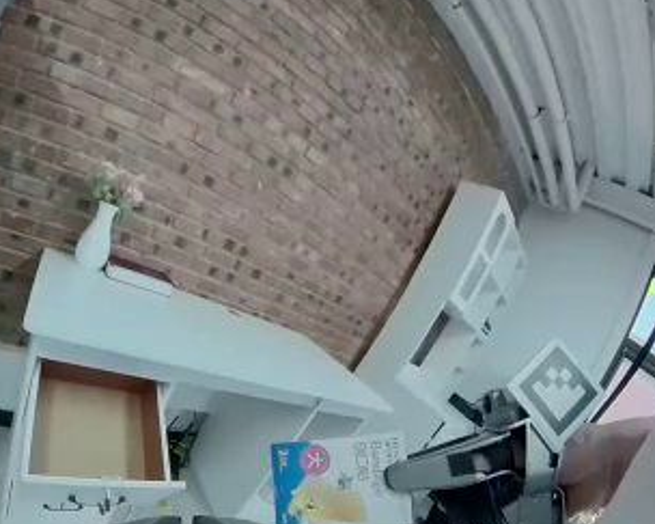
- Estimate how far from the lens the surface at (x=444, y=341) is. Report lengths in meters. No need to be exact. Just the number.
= 2.93
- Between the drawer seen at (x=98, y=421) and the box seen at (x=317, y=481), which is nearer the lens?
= box
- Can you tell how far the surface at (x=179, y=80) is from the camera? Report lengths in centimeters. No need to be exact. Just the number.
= 107
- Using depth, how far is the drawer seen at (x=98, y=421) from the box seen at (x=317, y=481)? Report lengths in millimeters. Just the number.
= 614
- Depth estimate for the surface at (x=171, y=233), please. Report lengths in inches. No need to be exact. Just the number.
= 46
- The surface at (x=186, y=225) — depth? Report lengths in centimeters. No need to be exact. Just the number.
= 121
